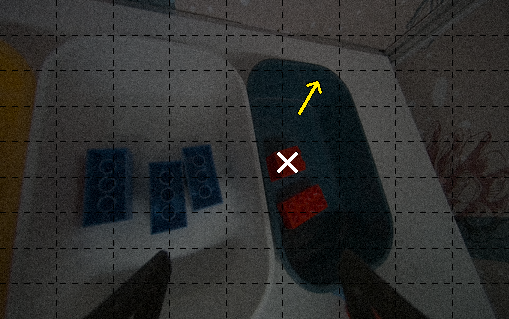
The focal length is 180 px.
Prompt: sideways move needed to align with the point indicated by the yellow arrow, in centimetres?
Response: 10.0 cm right

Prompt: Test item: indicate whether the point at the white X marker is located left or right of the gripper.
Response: Right

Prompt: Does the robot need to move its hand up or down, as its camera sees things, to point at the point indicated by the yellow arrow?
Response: Up

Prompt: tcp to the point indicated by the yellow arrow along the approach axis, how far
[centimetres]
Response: 22.6 cm

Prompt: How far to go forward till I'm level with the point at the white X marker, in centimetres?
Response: 13.6 cm

